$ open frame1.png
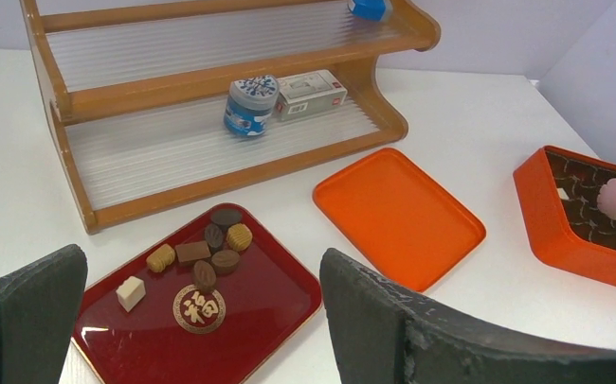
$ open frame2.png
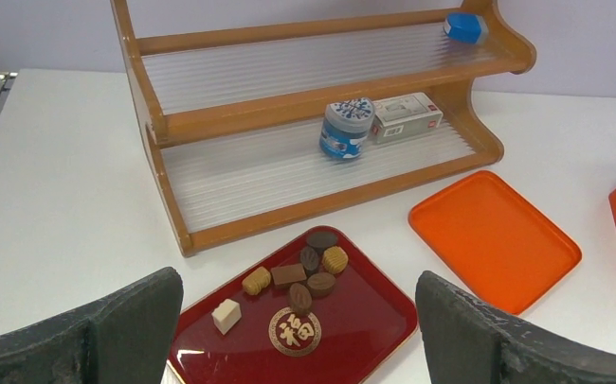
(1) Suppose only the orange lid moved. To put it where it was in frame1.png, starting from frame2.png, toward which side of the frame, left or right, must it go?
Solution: Left.
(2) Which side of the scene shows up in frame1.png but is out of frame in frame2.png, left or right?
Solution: Right.
